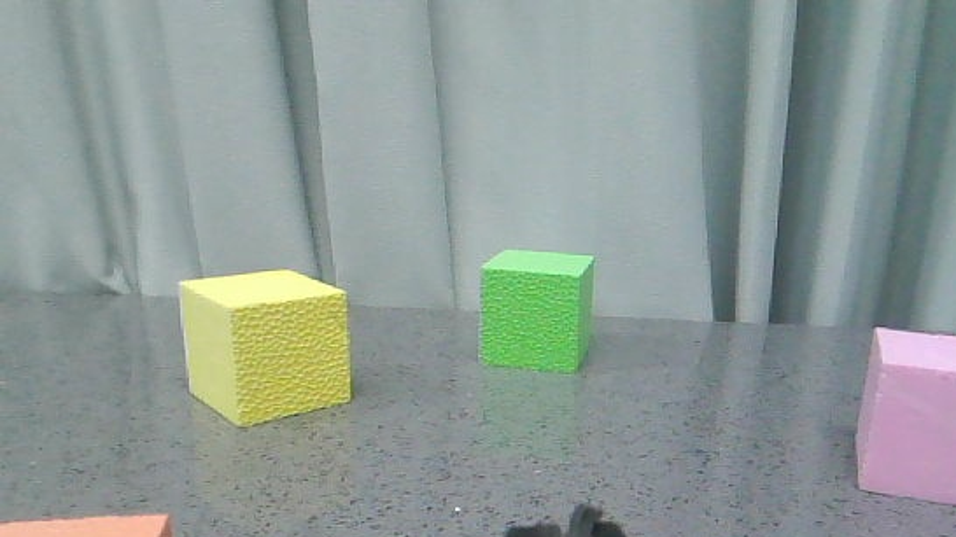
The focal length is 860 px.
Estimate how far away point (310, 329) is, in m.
0.424
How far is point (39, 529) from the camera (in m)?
0.200
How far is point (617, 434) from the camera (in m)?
0.426
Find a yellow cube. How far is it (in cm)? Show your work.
Pixel: (267, 336)
Edge pixels: (186, 356), (347, 338)
Size in pixels = √((347 − 186)² + (356 − 338)²) = 162 px
True size ≈ 8.3 cm
Distance = focal length × true size ÷ size in pixels = 860 × 8.3 ÷ 162 = 44.1 cm
